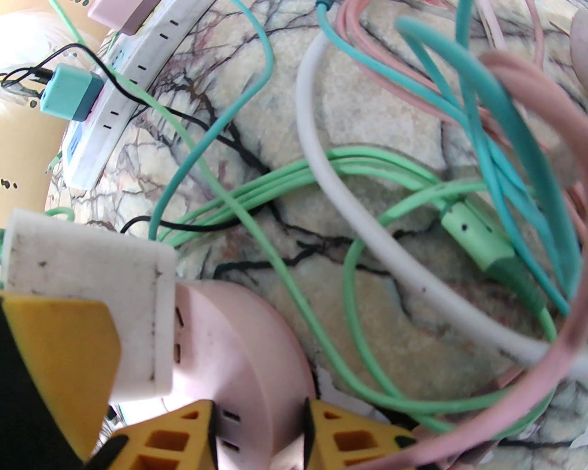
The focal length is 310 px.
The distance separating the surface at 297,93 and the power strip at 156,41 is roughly 140mm.
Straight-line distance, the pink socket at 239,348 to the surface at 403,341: 51mm.
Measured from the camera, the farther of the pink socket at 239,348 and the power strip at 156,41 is the power strip.
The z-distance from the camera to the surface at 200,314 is 98mm.
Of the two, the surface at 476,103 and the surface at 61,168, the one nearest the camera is the surface at 476,103.
